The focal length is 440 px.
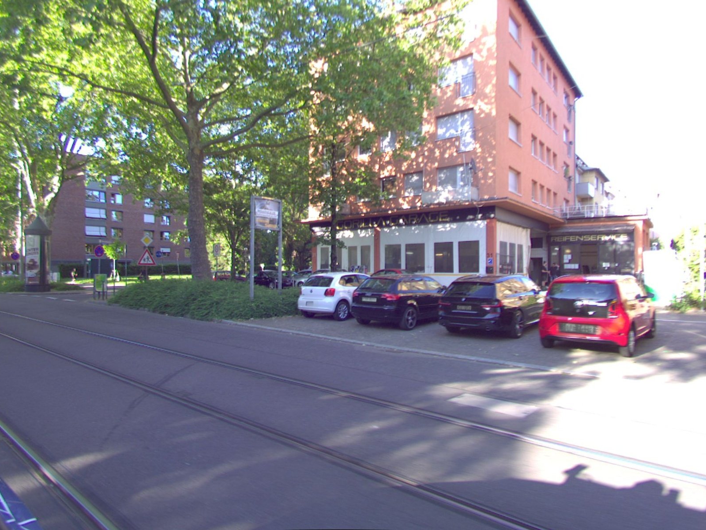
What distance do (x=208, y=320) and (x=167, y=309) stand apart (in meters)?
2.85

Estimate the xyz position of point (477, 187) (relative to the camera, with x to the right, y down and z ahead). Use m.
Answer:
(6.42, -3.91, 22.88)

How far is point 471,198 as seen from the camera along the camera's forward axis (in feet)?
73.0

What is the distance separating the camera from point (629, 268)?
28.4 metres

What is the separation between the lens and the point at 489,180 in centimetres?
2258

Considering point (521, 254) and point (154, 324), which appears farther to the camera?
point (521, 254)

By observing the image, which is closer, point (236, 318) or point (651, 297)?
point (651, 297)

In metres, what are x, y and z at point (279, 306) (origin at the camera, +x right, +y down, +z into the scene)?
(-2.43, 1.33, 14.52)

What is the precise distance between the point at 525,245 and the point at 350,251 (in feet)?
35.7

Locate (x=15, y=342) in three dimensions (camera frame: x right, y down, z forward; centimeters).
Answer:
(-694, 154, 886)

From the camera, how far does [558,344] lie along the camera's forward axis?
929 cm

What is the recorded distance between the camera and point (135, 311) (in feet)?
53.6

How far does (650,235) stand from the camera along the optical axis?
33558 mm

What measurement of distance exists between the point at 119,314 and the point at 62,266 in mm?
59945

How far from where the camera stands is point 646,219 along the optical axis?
29.0m

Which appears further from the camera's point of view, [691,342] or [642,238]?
[642,238]

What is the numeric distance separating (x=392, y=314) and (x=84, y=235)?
77721 millimetres

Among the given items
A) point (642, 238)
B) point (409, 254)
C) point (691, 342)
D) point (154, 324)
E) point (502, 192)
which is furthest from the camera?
point (642, 238)

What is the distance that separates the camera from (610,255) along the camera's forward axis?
95.2ft

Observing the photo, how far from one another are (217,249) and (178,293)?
17.4 meters

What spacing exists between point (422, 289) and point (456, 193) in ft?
38.5

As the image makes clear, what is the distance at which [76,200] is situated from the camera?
2856 inches

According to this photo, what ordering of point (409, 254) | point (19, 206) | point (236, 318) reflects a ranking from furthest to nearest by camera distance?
point (19, 206) > point (409, 254) > point (236, 318)
